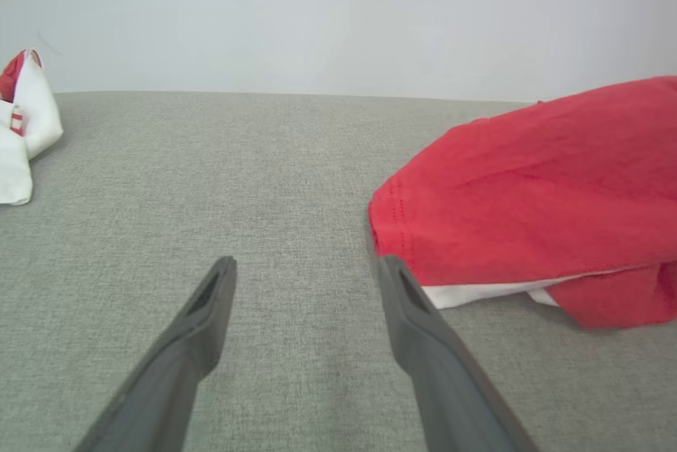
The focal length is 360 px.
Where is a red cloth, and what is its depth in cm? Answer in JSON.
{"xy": [609, 180], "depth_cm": 17.4}
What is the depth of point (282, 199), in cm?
23.7
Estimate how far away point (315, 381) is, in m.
0.16
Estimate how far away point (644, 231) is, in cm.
16.1
